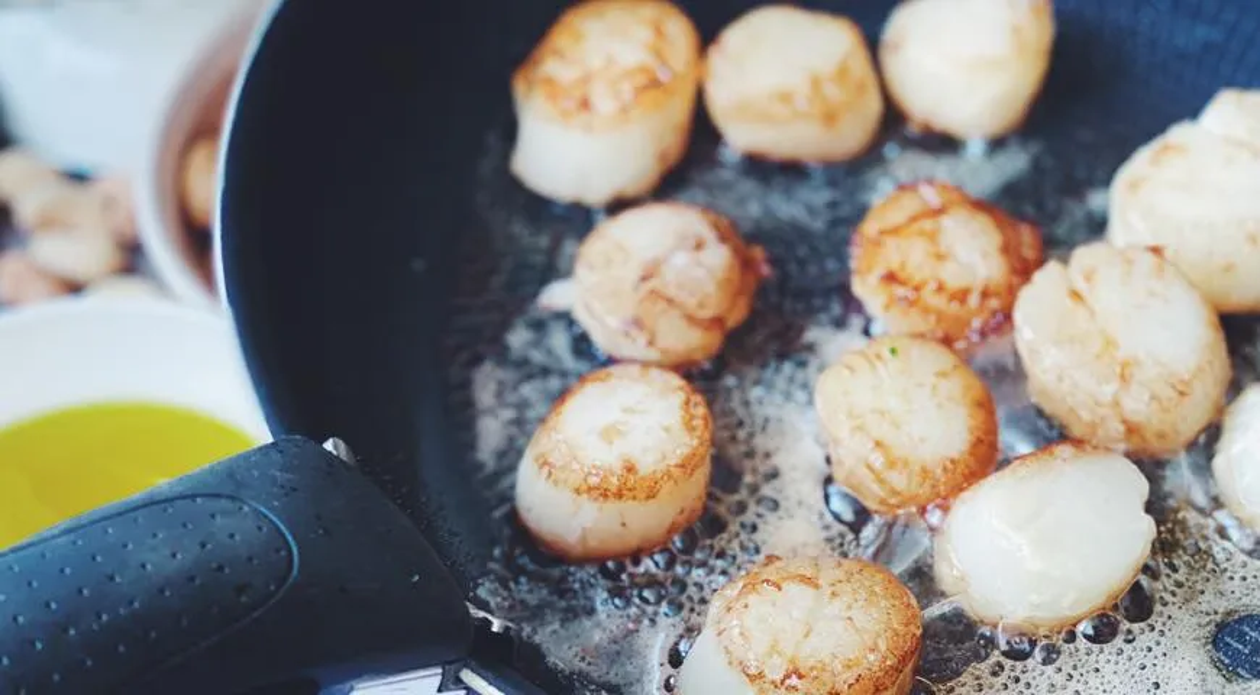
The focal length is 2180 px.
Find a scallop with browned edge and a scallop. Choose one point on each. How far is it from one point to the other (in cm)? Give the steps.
Scallop with browned edge: pixel (1121, 349), depth ≈ 39.0 cm
Scallop: pixel (1047, 537), depth ≈ 36.8 cm
Difference across the image ≈ 3.6 cm
Depth difference = 39.0 - 36.8 = 2.2 cm
Straight-line distance = √(difference across the image² + depth difference²) = √(3.6² + 2.2²) = 4.2 cm
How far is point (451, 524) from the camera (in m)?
0.401
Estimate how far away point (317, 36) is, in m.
0.435
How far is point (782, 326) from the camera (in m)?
0.430
